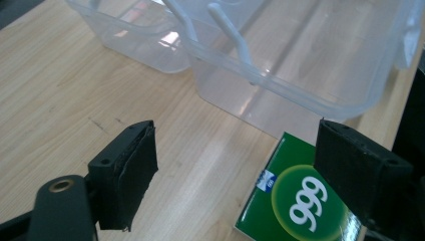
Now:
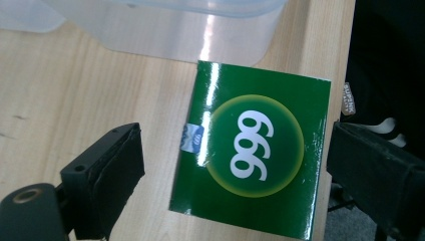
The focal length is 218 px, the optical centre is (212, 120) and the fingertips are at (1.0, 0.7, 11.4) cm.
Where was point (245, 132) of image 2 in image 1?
[306, 191]
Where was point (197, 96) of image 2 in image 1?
[278, 154]
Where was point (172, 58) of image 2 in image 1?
[246, 121]
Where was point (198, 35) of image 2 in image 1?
[273, 112]
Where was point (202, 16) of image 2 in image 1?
[283, 101]
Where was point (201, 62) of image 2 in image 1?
[284, 132]
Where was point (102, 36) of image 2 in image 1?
[201, 87]
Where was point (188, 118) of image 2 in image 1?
[267, 167]
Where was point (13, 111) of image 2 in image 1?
[116, 115]
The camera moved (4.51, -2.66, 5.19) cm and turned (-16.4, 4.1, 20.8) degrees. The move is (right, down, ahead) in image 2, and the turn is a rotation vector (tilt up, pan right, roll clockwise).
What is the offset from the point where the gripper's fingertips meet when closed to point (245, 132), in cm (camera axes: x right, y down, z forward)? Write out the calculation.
Match in image 1: (306, 191)
Lens distortion: small
With the camera's turn undone = (306, 191) rotated by (16.4, -4.1, -20.8) degrees = (293, 94)
Disparity in x = 293 - 245 = 48 px
Pixels from centre = 293 - 212 = 81 px
Depth = (focal length * move right - pixels from centre * move ahead) / disparity = (218 * 4.51 - 81 * 5.19) / 48 = (983.18 - 420.39) / 48 = 562.79 / 48 = 11.7 cm
Right of the camera = (x - centre x) * depth / focal length = (245 - 212) * 11.7 / 218 = 1.8 cm
Down from the camera = (y - centre y) * depth / focal length = (132 - 120) * 11.7 / 218 = 0.6 cm
From the fingertips = (right, down, depth) - fingertips = (1.8, 0.6, 11.7) - (1.0, 0.7, 11.4) = (0.8, -0.1, 0.3) cm
Is that point where the fingertips would close? yes
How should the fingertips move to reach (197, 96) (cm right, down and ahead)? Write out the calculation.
Match in image 1: (278, 154)
Lens distortion: small
With the camera's turn undone = (278, 154) rotated by (16.4, -4.1, -20.8) degrees = (259, 70)
Disparity in x = 259 - 197 = 62 px
Pixels from centre = 259 - 212 = 47 px
Depth = (focal length * move right - pixels from centre * move ahead) / disparity = (218 * 4.51 - 47 * 5.19) / 62 = (983.18 - 243.93) / 62 = 739.25 / 62 = 11.9 cm
Right of the camera = (x - centre x) * depth / focal length = (197 - 212) * 11.9 / 218 = -0.8 cm
Down from the camera = (y - centre y) * depth / focal length = (96 - 120) * 11.9 / 218 = -1.3 cm
From the fingertips = (right, down, depth) - fingertips = (-0.8, -1.3, 11.9) - (1.0, 0.7, 11.4) = (-1.8, -2.0, 0.5) cm
Is that point where the fingertips would close? maybe
